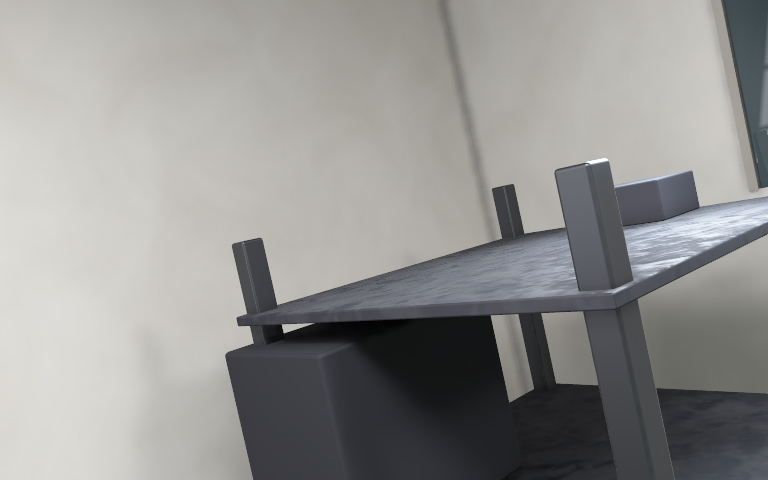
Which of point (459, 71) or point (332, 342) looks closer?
point (332, 342)

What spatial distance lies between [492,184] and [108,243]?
1343 millimetres

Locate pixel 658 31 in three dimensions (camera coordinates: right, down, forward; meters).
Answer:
(0.764, -0.580, 1.905)

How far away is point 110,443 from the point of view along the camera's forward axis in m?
1.528

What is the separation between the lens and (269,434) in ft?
3.841

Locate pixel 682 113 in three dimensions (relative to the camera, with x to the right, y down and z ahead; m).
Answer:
(0.827, -0.351, 1.898)

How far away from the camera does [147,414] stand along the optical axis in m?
1.589

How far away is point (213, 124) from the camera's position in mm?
1788

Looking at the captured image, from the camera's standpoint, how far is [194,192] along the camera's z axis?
1731 millimetres

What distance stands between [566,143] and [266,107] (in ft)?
3.121

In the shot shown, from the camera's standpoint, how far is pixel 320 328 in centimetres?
128.0

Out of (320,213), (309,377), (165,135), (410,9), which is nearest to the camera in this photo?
(309,377)

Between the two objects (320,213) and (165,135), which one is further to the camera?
(320,213)

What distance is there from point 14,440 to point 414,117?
1.476m

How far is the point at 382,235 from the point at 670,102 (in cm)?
91.3

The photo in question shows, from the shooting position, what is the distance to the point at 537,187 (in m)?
2.291

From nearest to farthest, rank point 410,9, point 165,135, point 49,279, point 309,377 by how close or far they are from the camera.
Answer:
point 309,377 → point 49,279 → point 165,135 → point 410,9

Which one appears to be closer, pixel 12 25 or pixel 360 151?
pixel 12 25

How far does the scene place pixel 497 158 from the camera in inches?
94.09

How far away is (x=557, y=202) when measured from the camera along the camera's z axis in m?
2.245

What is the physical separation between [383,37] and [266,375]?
4.650 feet

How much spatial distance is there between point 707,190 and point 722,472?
0.994 m

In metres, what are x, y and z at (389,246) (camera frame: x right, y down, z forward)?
(0.017, 0.020, 2.141)
